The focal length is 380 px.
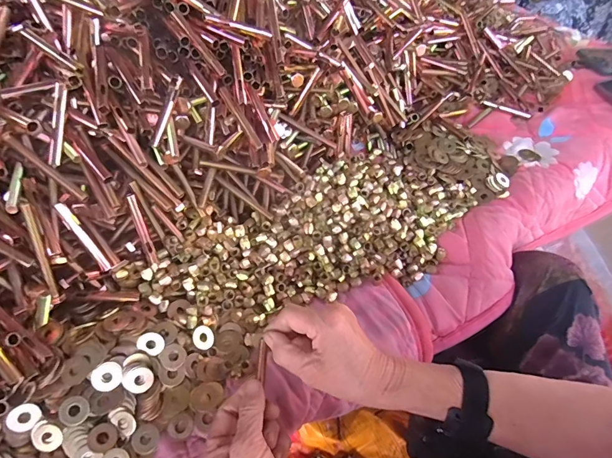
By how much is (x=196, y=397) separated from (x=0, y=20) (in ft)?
1.54

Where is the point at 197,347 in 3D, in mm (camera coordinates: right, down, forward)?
(-115, 126, 405)

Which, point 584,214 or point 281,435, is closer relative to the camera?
point 281,435

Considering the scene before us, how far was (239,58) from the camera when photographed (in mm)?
456

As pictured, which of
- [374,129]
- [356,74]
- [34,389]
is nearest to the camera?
[34,389]

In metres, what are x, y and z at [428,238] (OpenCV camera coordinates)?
(0.160, 0.013, 0.500)

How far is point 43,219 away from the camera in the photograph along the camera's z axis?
1.255 ft

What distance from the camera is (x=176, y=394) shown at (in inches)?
15.13

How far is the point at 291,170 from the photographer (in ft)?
1.73

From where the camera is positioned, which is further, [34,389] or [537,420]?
[34,389]

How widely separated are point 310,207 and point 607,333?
34.16 inches

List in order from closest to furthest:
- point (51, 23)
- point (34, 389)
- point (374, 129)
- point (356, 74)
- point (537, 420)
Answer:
point (537, 420) < point (34, 389) < point (51, 23) < point (356, 74) < point (374, 129)

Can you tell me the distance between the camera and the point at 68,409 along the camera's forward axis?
35.1 centimetres

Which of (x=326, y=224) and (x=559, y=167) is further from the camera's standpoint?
(x=559, y=167)

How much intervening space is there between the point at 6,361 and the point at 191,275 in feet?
0.59

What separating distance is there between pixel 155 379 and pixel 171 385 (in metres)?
0.02

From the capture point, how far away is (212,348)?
41.4cm

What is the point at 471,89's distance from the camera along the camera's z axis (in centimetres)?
71.3

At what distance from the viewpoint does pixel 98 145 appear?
418 millimetres

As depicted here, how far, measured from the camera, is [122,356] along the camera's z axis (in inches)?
14.91

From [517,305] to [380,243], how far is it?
0.19m

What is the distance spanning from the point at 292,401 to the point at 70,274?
278mm

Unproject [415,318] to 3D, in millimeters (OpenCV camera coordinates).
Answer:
(133, 108, 461)
